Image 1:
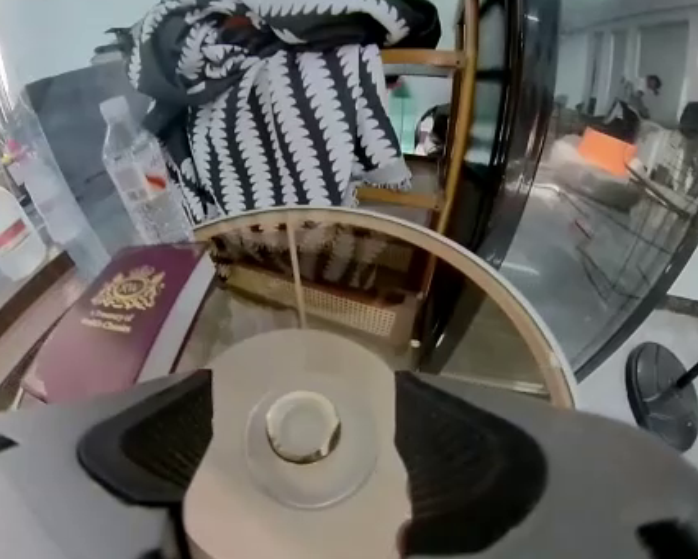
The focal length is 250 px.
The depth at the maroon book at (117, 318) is 180 mm.
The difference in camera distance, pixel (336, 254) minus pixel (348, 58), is 241 mm.
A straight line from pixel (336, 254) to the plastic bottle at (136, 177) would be 390 mm long.
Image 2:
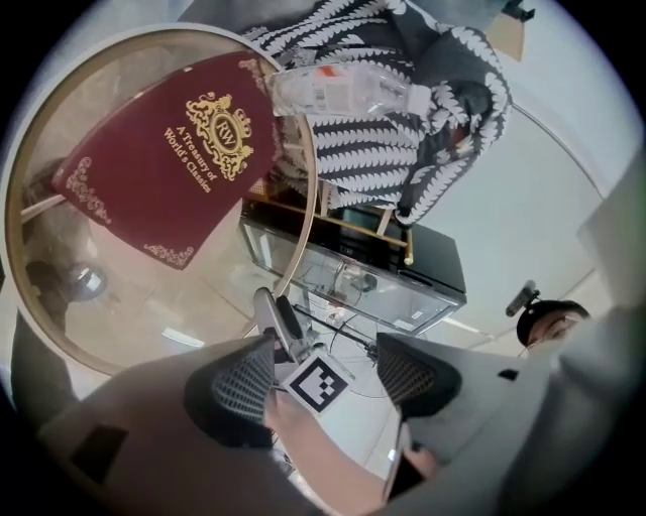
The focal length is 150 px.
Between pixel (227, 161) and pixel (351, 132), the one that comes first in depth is pixel (227, 161).
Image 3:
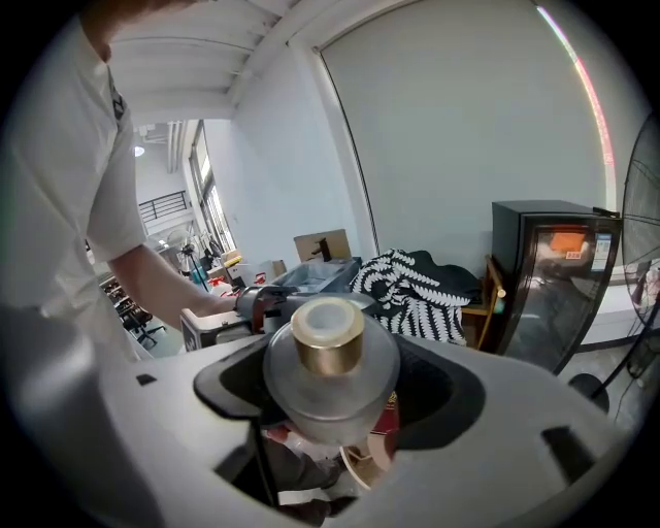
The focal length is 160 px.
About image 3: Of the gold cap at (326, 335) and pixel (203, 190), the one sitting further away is pixel (203, 190).
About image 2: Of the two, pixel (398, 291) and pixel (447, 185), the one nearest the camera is pixel (447, 185).
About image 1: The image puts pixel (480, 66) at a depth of 277 mm.
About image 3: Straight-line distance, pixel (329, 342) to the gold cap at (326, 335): 4 mm.
